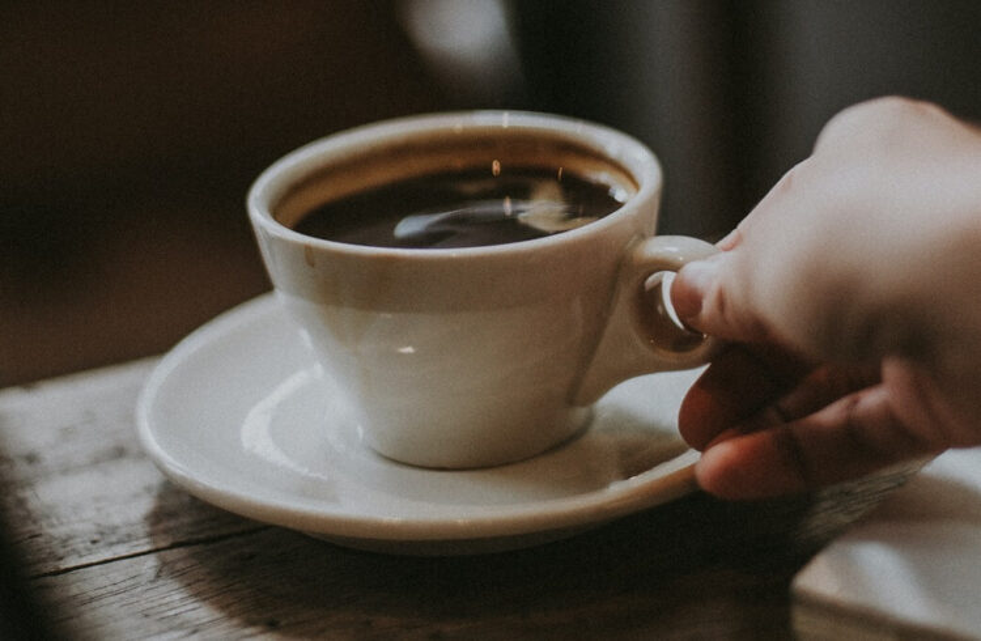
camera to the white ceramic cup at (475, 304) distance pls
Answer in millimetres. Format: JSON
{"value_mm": 293}

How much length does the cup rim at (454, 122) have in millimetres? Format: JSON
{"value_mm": 99}

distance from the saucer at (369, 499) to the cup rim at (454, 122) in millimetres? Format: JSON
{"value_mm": 112}

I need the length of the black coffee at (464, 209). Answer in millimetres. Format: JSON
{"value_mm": 80}

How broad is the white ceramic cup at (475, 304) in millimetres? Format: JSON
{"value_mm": 96}

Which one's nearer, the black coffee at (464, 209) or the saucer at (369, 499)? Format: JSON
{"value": "saucer"}

